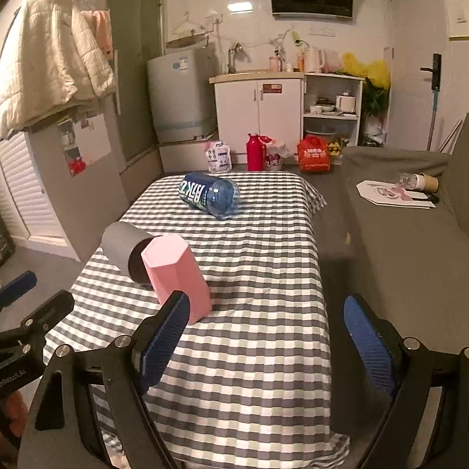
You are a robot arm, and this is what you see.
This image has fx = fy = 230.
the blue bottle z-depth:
398 mm
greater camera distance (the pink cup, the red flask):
the red flask
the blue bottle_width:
63 mm
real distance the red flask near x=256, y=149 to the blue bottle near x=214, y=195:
1270 mm
